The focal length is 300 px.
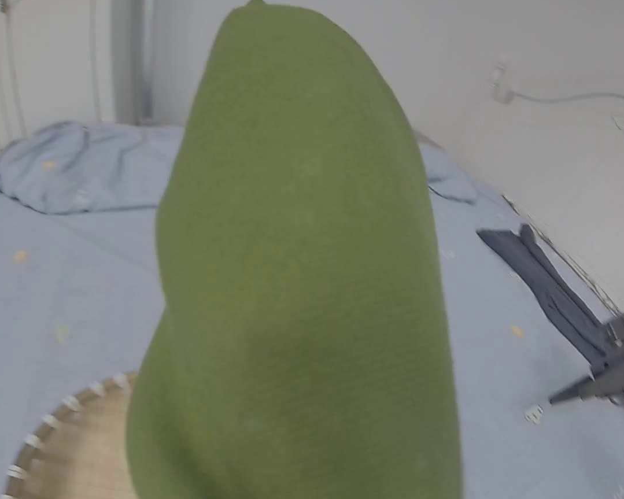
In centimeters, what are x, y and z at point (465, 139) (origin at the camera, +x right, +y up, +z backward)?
(78.2, 60.4, -145.5)

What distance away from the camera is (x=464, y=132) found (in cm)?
145.3

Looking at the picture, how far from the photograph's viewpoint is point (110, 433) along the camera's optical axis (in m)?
0.229

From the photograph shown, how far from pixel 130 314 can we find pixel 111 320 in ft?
0.092

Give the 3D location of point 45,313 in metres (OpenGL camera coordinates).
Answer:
(-0.387, -0.070, -0.339)

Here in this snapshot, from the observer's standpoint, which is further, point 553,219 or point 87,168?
point 553,219

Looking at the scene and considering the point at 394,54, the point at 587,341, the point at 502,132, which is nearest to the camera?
the point at 587,341

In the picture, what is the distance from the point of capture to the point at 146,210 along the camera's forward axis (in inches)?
22.70

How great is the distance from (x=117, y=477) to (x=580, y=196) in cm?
147.1

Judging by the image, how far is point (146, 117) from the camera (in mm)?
1387

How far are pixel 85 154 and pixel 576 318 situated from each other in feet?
4.344

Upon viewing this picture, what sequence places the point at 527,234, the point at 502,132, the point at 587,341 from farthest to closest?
the point at 502,132, the point at 527,234, the point at 587,341

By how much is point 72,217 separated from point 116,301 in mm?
282

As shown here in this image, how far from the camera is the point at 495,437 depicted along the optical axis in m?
0.329

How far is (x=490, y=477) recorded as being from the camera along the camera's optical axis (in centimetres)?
27.9

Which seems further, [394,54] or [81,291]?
[394,54]

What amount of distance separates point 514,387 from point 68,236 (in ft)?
2.791

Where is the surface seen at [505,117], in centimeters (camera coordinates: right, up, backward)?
(86.6, 64.9, -121.2)

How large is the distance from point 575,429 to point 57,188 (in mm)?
1128

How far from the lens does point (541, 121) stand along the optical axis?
1.040 meters

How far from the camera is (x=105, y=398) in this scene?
0.228 metres

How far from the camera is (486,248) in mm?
791

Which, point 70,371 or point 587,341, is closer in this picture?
point 70,371
